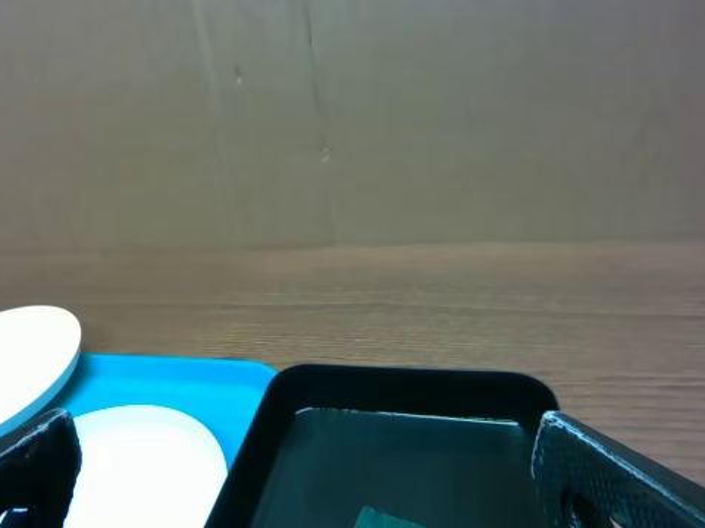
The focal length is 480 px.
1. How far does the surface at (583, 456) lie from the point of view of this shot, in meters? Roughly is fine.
Roughly 0.08 m from the viewpoint.
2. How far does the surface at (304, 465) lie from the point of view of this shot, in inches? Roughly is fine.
The surface at (304, 465) sits about 13 in away.
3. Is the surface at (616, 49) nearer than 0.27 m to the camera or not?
No
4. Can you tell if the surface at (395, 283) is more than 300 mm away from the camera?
Yes
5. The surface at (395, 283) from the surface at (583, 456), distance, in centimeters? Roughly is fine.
About 46 cm apart.
